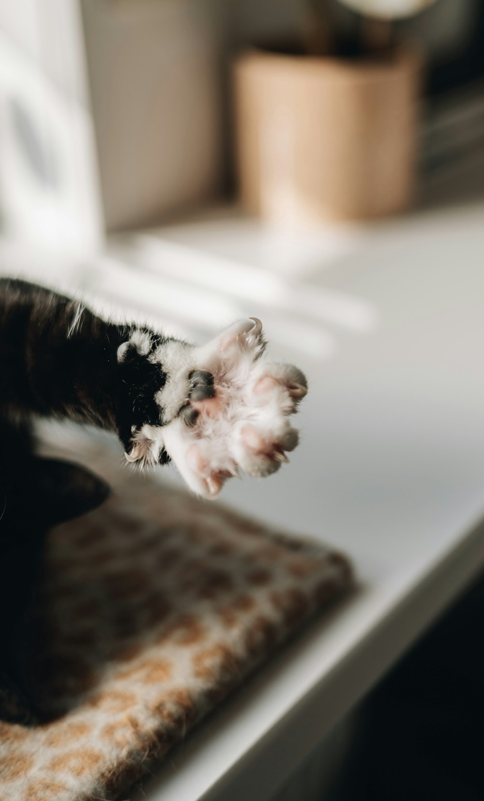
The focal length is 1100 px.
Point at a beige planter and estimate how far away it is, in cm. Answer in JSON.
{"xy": [326, 134], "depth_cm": 81.2}
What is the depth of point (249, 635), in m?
0.472
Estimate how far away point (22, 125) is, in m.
0.824
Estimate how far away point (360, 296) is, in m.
0.734
